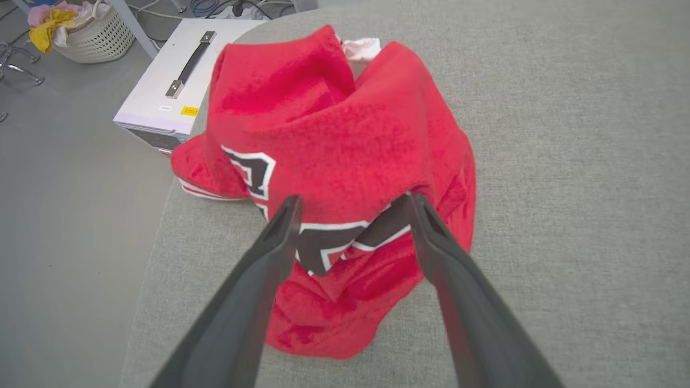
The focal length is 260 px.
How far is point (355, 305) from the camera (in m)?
0.146
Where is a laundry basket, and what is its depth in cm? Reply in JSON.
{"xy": [99, 41], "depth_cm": 85.0}
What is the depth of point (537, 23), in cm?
23.5
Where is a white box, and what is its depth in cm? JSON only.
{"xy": [157, 116], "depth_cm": 55.1}
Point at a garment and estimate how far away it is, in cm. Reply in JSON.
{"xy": [346, 141], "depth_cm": 10.7}
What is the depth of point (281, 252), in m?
0.079
